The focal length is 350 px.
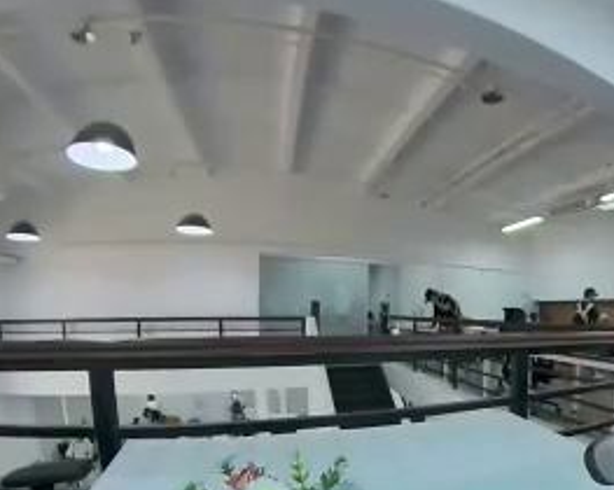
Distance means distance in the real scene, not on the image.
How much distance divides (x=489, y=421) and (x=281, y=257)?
17.613 ft

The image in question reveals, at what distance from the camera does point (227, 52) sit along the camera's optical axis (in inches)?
156.08

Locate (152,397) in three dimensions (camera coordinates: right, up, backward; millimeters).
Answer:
(-2453, -2133, -5307)

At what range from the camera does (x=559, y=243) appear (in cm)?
508.8

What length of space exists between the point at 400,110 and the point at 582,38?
11.128 feet

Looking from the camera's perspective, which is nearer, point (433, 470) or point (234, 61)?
point (433, 470)

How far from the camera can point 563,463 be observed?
18.64 inches

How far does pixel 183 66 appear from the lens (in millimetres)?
4180

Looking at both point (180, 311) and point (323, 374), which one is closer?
point (323, 374)

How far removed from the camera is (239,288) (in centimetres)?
625.7

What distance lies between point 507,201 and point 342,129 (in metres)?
2.94

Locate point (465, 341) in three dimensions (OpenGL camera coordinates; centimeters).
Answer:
(47.9, -29.5, -99.3)

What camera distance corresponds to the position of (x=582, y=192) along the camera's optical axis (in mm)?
4280

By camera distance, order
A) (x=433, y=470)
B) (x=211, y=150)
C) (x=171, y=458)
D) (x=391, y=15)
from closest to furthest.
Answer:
(x=433, y=470) → (x=171, y=458) → (x=391, y=15) → (x=211, y=150)

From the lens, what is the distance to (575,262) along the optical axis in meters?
4.71

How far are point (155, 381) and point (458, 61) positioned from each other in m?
5.70

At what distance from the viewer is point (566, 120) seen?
3.18 metres

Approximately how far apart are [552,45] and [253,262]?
559.7 centimetres

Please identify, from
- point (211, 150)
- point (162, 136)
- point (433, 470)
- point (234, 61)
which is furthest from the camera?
point (211, 150)

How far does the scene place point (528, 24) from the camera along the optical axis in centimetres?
117.0

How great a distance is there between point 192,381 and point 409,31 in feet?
17.98

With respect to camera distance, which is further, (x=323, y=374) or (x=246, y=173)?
(x=246, y=173)

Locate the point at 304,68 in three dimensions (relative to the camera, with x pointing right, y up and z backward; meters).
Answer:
(-0.115, 1.863, -3.891)
